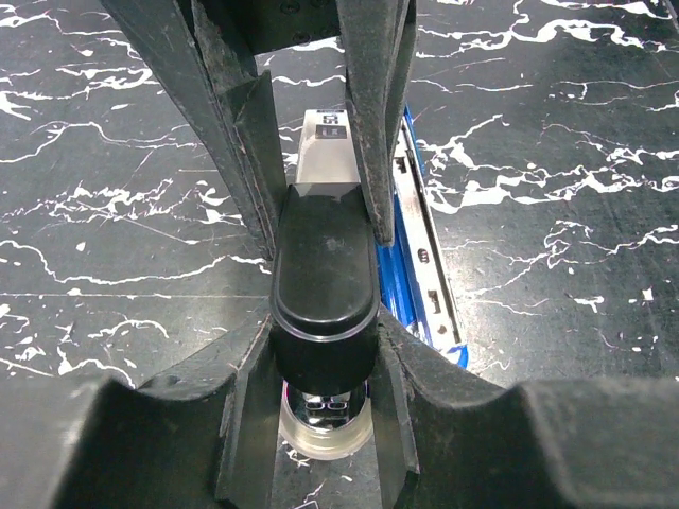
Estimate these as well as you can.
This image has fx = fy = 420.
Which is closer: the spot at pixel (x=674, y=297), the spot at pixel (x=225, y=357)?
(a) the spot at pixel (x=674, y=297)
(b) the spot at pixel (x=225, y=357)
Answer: b
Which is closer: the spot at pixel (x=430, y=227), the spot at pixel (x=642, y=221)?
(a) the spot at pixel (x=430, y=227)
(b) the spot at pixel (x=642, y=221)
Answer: a
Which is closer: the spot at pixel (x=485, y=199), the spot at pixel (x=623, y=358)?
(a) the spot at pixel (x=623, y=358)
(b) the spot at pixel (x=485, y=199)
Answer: a
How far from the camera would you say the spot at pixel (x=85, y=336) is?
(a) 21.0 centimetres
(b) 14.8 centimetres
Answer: a
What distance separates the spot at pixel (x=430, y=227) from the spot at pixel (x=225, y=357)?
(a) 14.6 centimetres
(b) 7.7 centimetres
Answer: a
